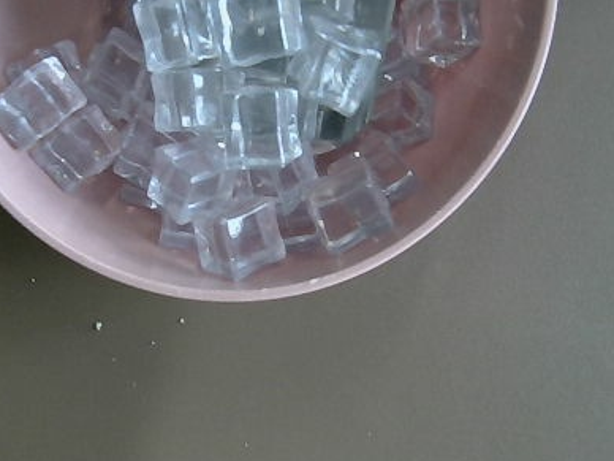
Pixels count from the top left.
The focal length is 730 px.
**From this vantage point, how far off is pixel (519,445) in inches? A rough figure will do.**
Looks like 13 inches.

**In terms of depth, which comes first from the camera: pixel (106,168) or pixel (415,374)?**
Should be pixel (106,168).

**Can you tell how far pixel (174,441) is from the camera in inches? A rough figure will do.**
It's about 13 inches away.

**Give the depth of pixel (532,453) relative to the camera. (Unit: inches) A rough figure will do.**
Close to 13 inches.

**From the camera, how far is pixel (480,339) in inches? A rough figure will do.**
13 inches or so.

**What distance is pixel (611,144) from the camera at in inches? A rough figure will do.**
13 inches.

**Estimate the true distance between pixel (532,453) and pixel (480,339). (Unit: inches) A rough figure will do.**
2 inches or so.

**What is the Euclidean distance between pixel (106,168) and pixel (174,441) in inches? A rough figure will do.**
Approximately 5 inches.

